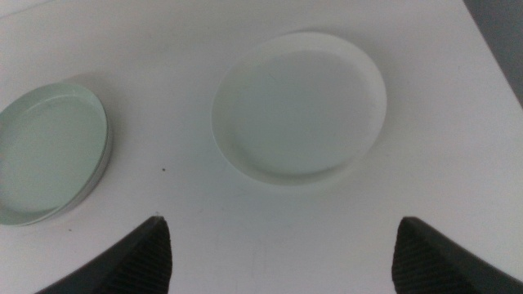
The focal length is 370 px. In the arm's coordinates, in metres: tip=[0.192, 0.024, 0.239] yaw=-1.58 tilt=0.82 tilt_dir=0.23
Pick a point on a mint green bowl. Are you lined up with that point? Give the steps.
Mint green bowl: pixel (49, 155)
Where the gripper would land if it went straight down: (335, 293)
Gap right in the picture ~ -0.335 m
Gap up in the picture ~ 0.158 m
Picture right, in the arm's axes = (cos(yaw), sin(yaw)) = (cos(-1.58), sin(-1.58)) = (-0.009, -1.000)
Picture up, in the arm's axes = (-sin(yaw), cos(yaw)) = (1.000, -0.009)
Move = gap right * picture right + gap up * picture up = -0.335 * (-0.009, -1.000) + 0.158 * (1.000, -0.009) = (0.161, 0.334) m
Target = tip + move = (0.192, 0.024) + (0.161, 0.334) = (0.353, 0.358) m
Distance to move = sqrt(0.161**2 + 0.334**2) = 0.371 m
Lined up (within 0.02 m)? 0.371 >= 0.02, so no
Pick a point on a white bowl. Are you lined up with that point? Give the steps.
White bowl: pixel (298, 106)
Where the gripper would land if it went straight down: (335, 293)
Gap right in the picture ~ -0.025 m
Gap up in the picture ~ 0.189 m
Picture right, in the arm's axes = (cos(yaw), sin(yaw)) = (cos(-1.58), sin(-1.58)) = (-0.009, -1.000)
Picture up, in the arm's axes = (-sin(yaw), cos(yaw)) = (1.000, -0.009)
Move = gap right * picture right + gap up * picture up = -0.025 * (-0.009, -1.000) + 0.189 * (1.000, -0.009) = (0.189, 0.023) m
Target = tip + move = (0.192, 0.024) + (0.189, 0.023) = (0.381, 0.047) m
Distance to move = sqrt(0.189**2 + 0.023**2) = 0.190 m
Lined up (within 0.02 m)? 0.190 >= 0.02, so no
